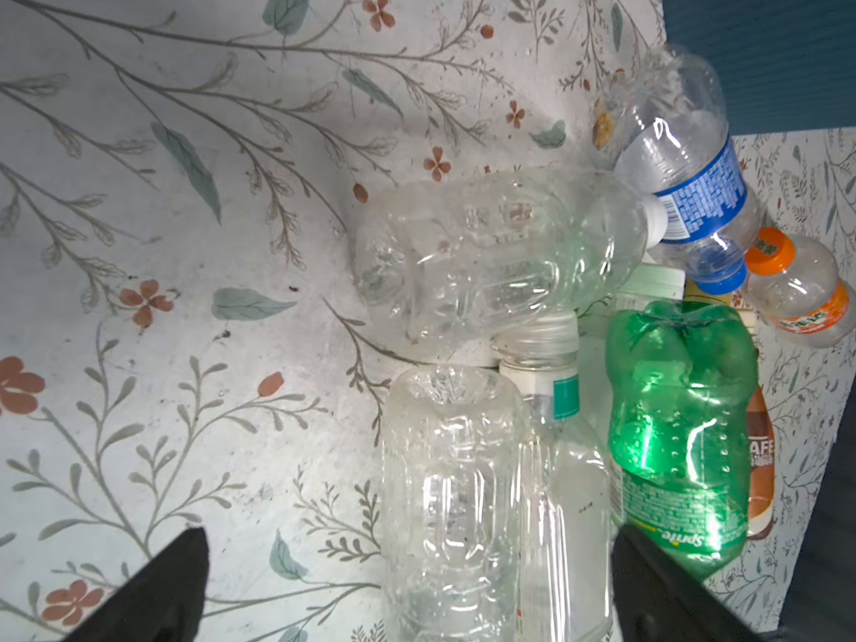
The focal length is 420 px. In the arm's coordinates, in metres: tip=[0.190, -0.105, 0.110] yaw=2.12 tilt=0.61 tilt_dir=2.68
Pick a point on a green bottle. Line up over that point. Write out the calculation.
Green bottle: pixel (681, 365)
Going straight down, the gripper lands at: (282, 404)
Error right in the image ≈ 0.154 m
Error up in the image ≈ 0.014 m
Image right, in the arm's axes = (cos(yaw), sin(yaw)) = (cos(2.12), sin(2.12)) = (-0.522, 0.853)
Image up, in the arm's axes = (-sin(yaw), cos(yaw)) = (-0.853, -0.522)
Move = error right × image right + error up × image up = 0.154 × (-0.522, 0.853) + 0.014 × (-0.853, -0.522) = (-0.092, 0.124) m
Goal = tip + move = (0.190, -0.105) + (-0.092, 0.124) = (0.098, 0.019) m
Length of the move = √((-0.092)² + 0.124²) = 0.154 m
Lined up already (within 0.02 m)? 0.154 ≥ 0.02, so no
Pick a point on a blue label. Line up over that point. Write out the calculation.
Blue label: pixel (706, 200)
Going straight down, the gripper lands at: (282, 404)
Error right in the image ≈ 0.213 m
Error up in the image ≈ 0.084 m
Image right, in the arm's axes = (cos(yaw), sin(yaw)) = (cos(2.12), sin(2.12)) = (-0.522, 0.853)
Image up, in the arm's axes = (-sin(yaw), cos(yaw)) = (-0.853, -0.522)
Move = error right × image right + error up × image up = 0.213 × (-0.522, 0.853) + 0.084 × (-0.853, -0.522) = (-0.183, 0.138) m
Goal = tip + move = (0.190, -0.105) + (-0.183, 0.138) = (0.007, 0.033) m
Length of the move = √((-0.183)² + 0.138²) = 0.229 m
Lined up already (within 0.02 m)? 0.229 ≥ 0.02, so no
